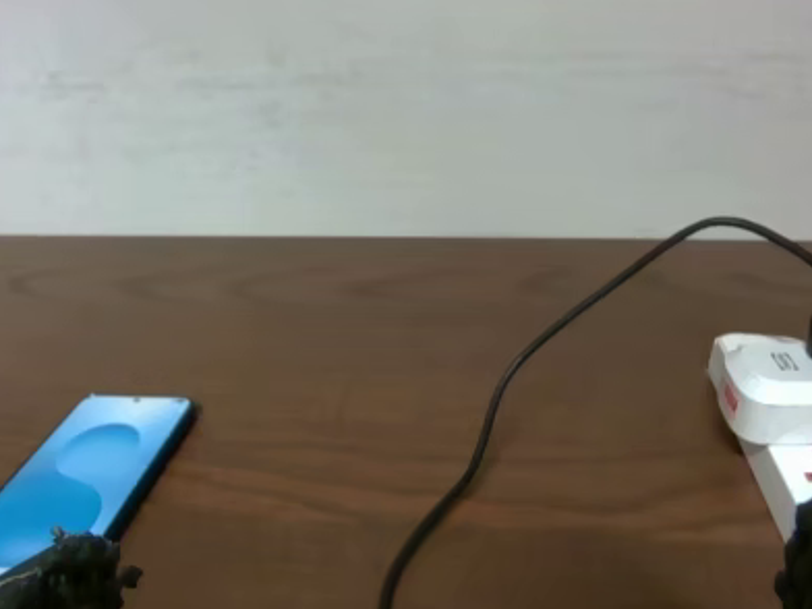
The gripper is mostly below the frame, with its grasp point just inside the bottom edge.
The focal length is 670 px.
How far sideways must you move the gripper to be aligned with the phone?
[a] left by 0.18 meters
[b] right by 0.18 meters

[a] left by 0.18 meters

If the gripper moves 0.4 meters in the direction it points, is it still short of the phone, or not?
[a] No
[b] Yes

[a] No

